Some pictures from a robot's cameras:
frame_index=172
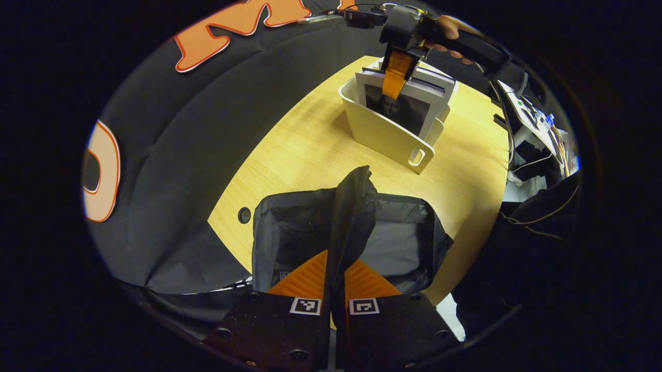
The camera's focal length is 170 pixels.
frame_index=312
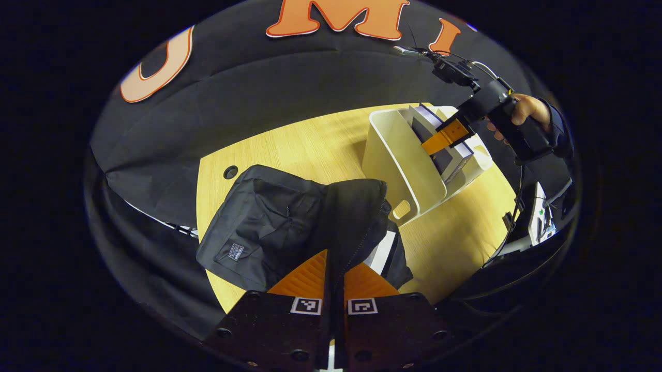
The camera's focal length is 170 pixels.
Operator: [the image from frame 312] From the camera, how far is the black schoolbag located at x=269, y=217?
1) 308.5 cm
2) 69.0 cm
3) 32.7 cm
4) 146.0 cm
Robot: 3
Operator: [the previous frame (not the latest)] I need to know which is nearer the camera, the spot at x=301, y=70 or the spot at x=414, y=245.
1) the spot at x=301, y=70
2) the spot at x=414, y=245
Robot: 2
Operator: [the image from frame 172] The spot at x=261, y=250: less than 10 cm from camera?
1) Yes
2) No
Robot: 2
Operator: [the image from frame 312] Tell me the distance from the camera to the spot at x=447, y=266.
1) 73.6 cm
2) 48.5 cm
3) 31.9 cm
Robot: 3
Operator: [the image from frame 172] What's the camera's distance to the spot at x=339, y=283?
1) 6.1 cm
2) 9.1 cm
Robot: 2
